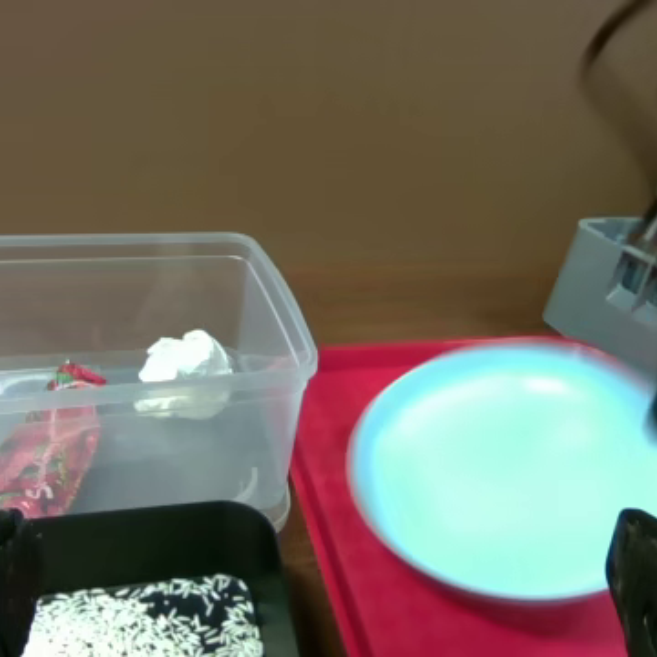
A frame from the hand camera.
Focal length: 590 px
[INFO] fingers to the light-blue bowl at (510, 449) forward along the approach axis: 24.8 cm
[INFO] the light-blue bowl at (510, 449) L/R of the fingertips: right
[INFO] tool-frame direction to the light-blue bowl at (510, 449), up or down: down
